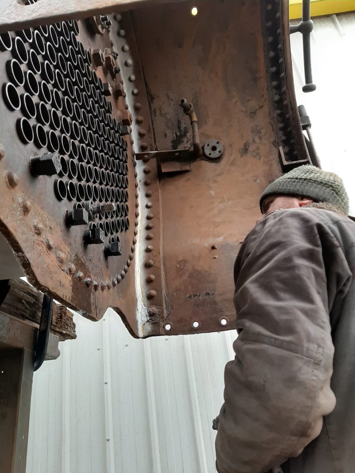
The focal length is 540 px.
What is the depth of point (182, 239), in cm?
235.4
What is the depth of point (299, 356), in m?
1.341
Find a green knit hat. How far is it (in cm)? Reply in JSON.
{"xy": [311, 186], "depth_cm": 176.4}
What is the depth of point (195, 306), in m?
2.200
